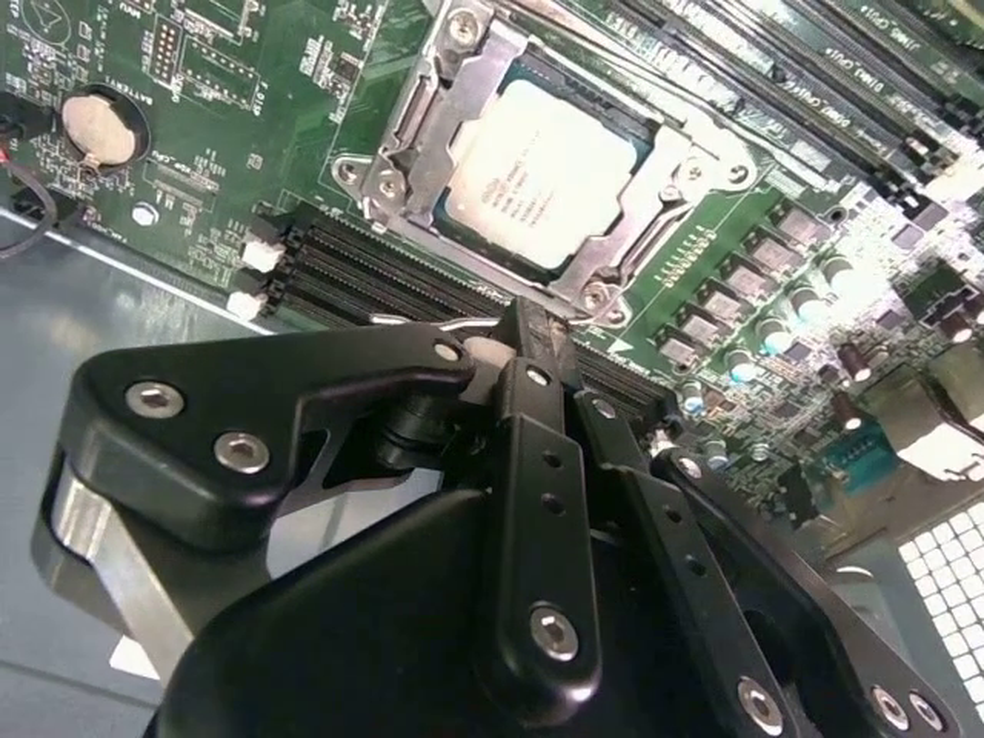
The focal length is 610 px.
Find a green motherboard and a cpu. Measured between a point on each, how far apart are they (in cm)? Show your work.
Green motherboard: pixel (171, 139), depth: about 17.7 cm
Cpu: pixel (552, 172), depth: about 16.5 cm
Offset in the image plane: about 11.1 cm
Depth offset = 17.7 - 16.5 = 1.2 cm
Straight-line distance = sqrt(offset in the image plane^2 + depth offset^2) = sqrt(11.1^2 + 1.2^2) = 11.2 cm
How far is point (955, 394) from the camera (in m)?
0.187
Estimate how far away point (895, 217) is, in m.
0.172
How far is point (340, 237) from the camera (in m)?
0.189
